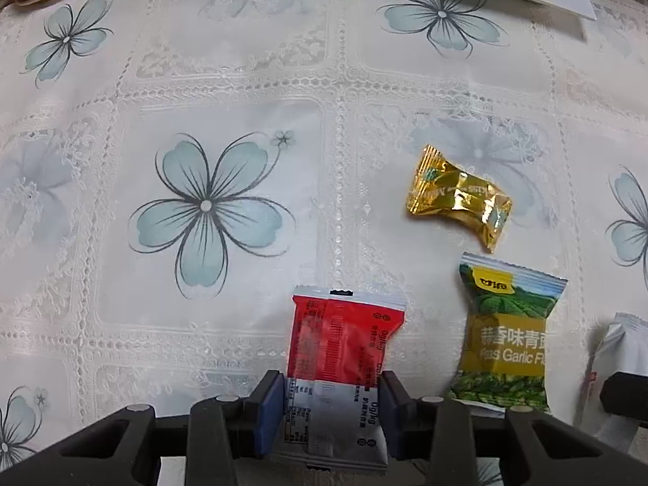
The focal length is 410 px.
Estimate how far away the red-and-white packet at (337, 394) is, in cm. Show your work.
Actual size ≈ 6.9 cm
Edges: (329, 467), (349, 292)
Size in the image = √((349 - 329)² + (467 - 292)²) = 176 px
Distance = focal length · actual size / size in the image = 410 · 6.9 / 176 = 16.1 cm
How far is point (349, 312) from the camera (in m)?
0.160
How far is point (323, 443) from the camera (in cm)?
14.3
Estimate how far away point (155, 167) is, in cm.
18.8
